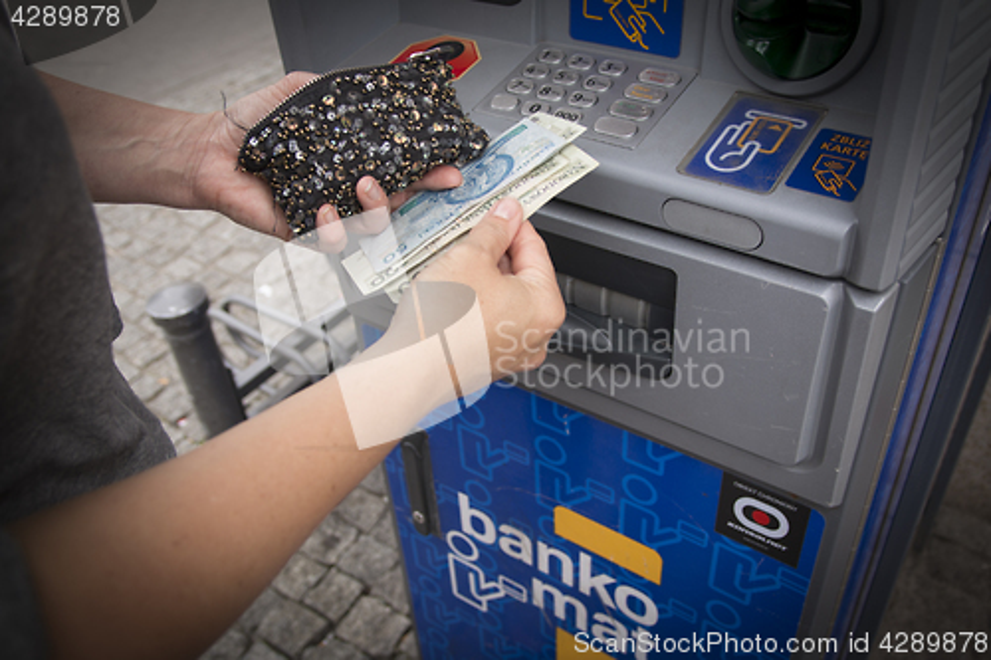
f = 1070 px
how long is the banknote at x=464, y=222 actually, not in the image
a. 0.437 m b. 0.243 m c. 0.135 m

c.

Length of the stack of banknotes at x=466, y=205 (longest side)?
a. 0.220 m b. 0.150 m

b.

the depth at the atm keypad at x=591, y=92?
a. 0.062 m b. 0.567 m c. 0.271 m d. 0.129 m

b.

